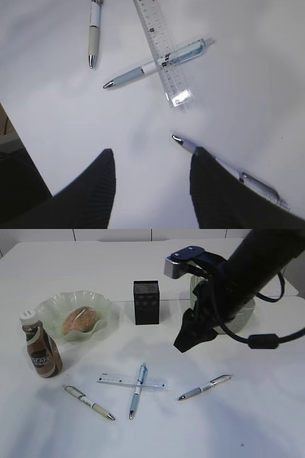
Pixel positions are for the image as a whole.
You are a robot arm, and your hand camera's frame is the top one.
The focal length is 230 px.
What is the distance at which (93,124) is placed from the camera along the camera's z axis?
0.305 meters

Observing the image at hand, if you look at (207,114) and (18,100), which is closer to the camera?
(207,114)

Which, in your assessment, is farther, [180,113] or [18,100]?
[18,100]

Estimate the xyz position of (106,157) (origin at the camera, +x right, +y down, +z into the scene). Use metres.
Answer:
(-0.020, 0.023, 0.103)

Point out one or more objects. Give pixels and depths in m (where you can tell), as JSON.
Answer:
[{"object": "ruler", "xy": [164, 53], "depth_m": 0.296}, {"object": "grey pen", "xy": [229, 167]}]

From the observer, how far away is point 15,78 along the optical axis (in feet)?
1.075

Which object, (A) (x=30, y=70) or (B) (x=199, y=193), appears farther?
(A) (x=30, y=70)

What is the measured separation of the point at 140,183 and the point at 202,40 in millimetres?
193

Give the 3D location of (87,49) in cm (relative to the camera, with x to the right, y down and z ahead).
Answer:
(-8.8, -7.6, 31.7)

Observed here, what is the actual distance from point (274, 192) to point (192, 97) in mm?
141

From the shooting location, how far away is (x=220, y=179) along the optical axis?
0.284 ft

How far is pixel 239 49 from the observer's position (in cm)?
29.2

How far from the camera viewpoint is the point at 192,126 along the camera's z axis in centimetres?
28.8

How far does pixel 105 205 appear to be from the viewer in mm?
100

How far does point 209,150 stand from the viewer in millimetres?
283

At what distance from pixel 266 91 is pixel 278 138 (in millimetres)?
57

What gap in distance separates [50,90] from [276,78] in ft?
0.951

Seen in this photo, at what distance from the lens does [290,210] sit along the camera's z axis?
26.4 cm
